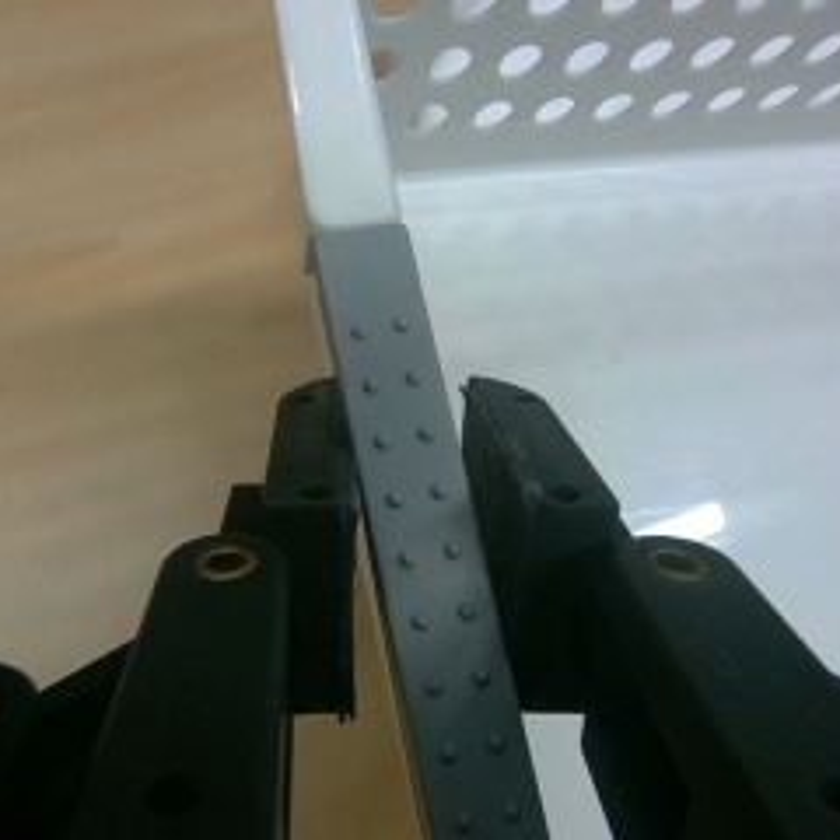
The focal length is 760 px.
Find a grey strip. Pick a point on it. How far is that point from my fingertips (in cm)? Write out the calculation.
Where the fingertips would meet: pixel (400, 470), depth ≈ 11.4 cm
Grey strip: pixel (463, 715), depth ≈ 7.3 cm
Forward = object depth - fingertip depth = 7.3 - 11.4 = -4.1 cm
Right of the fingertips ≈ 0.3 cm
Down from the fingertips ≈ 2.1 cm
Distance = √(forward² + right² + down²) = √((-4.1)² + 0.3² + 2.1²) = 4.6 cm
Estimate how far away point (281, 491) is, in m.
0.079
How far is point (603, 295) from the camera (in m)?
0.192
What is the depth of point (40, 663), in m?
0.210
